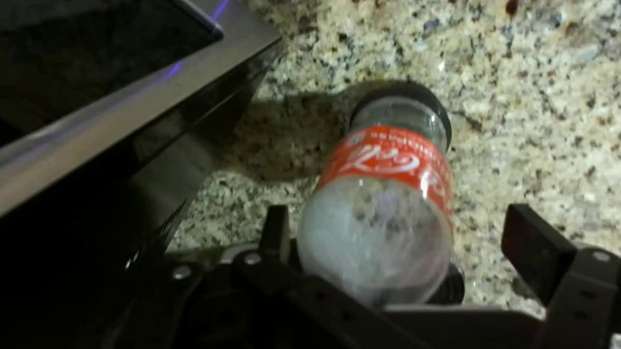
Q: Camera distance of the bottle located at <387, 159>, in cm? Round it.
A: The bottle located at <387, 159> has a depth from the camera of 19 cm.
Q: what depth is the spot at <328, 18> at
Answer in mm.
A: From the viewpoint of this photo, the spot at <328, 18> is 288 mm away.
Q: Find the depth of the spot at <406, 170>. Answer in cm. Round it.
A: From the lens, the spot at <406, 170> is about 18 cm away.
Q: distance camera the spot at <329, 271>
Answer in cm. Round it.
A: The z-distance from the camera to the spot at <329, 271> is 16 cm.
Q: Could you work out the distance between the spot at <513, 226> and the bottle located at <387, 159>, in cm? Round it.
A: The actual distance between the spot at <513, 226> and the bottle located at <387, 159> is close to 6 cm.
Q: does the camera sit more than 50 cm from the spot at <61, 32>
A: no
